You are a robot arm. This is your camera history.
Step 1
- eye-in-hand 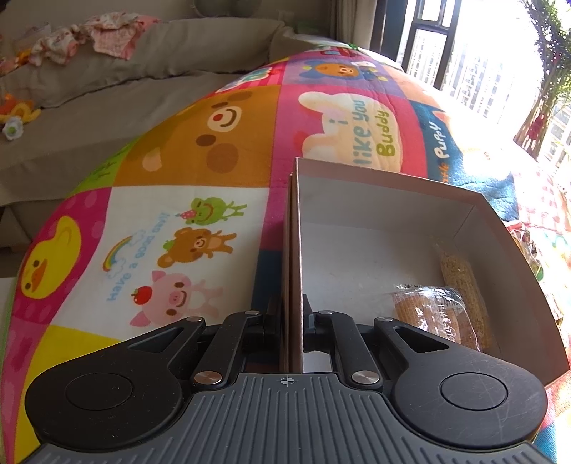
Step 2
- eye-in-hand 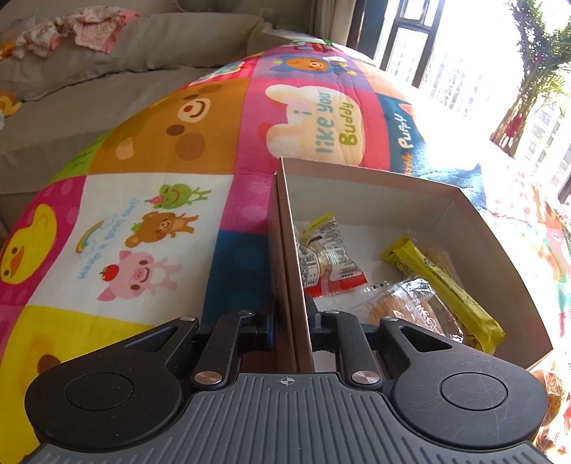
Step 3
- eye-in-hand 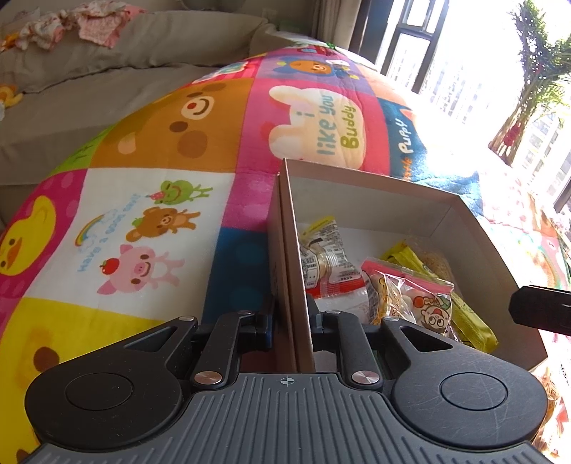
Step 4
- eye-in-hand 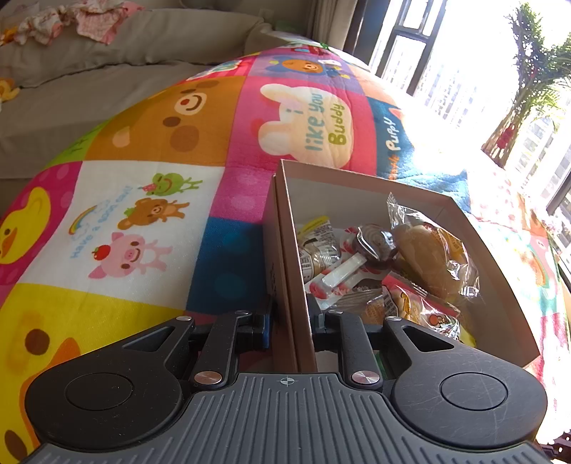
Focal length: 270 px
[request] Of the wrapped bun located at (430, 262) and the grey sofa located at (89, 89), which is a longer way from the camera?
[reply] the grey sofa
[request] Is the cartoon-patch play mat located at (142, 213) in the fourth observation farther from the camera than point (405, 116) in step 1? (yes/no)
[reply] no
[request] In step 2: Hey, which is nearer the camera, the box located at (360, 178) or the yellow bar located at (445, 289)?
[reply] the yellow bar
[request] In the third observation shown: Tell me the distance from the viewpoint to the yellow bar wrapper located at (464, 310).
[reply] 169 mm
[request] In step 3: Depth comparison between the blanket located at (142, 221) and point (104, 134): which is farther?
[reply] point (104, 134)
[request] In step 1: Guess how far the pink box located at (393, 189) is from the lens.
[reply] 220 mm
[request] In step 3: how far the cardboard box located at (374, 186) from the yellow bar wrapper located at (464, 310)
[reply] 132 mm
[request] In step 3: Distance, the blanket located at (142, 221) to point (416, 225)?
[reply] 279 mm
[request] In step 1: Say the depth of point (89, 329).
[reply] 160 mm
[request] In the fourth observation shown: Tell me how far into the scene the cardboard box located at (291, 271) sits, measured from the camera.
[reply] 126 mm
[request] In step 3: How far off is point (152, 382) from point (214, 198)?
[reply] 226 mm
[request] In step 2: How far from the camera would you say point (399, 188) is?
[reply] 235 mm
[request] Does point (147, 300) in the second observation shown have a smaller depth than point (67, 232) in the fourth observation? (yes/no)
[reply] yes
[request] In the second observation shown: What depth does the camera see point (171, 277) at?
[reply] 190 mm
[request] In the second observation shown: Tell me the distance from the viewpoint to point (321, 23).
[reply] 864 mm
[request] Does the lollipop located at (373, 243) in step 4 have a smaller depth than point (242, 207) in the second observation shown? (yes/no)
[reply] yes
